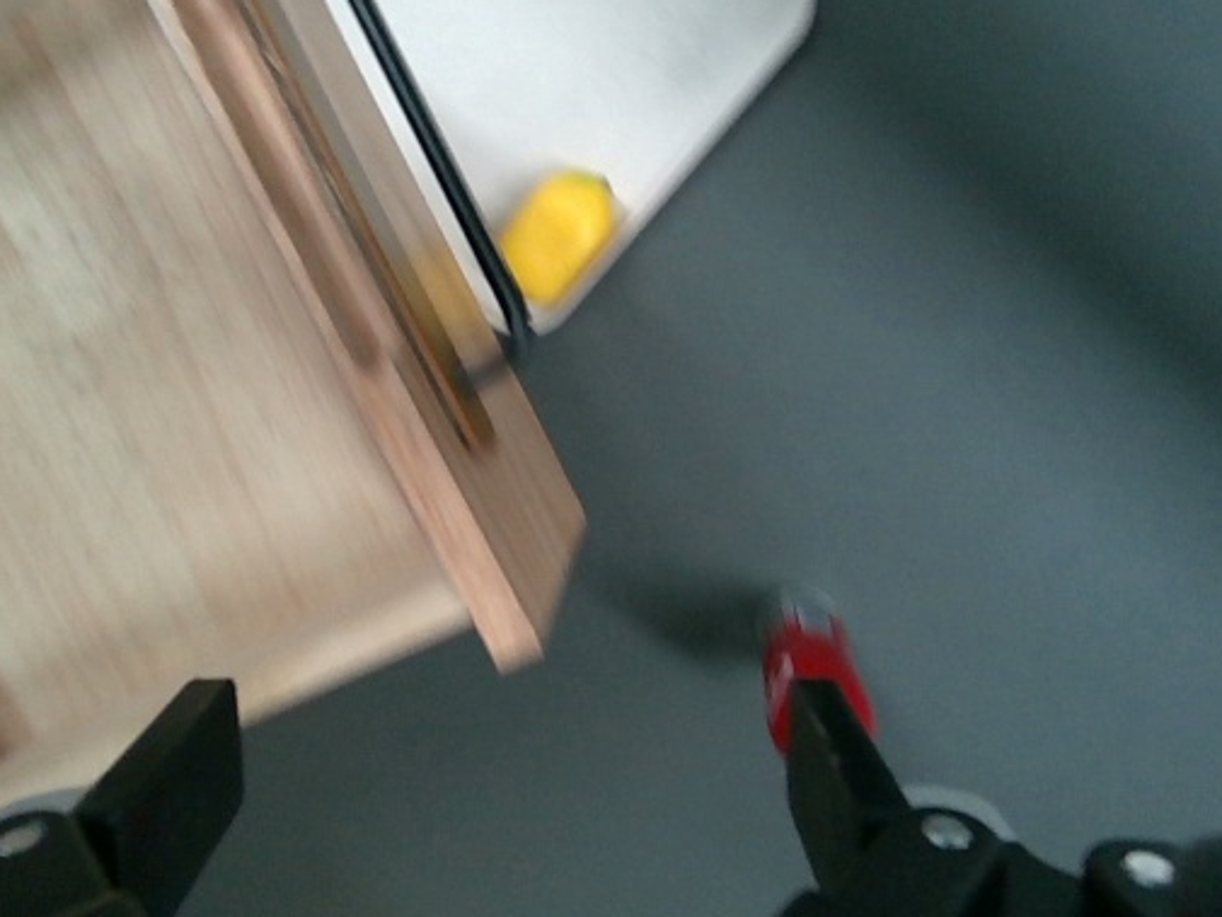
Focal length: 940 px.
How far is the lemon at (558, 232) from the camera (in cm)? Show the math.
True size: about 5.0 cm
Edge pixels: (524, 203), (593, 261)
Size in the image = sqrt((593 - 524)^2 + (261 - 203)^2) = 90 px
Distance from the camera = focal length * true size / size in the image = 940 * 5.0 / 90 = 52.2 cm
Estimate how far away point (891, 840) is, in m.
0.095
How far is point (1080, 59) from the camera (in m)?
0.503
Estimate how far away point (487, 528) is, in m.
0.228
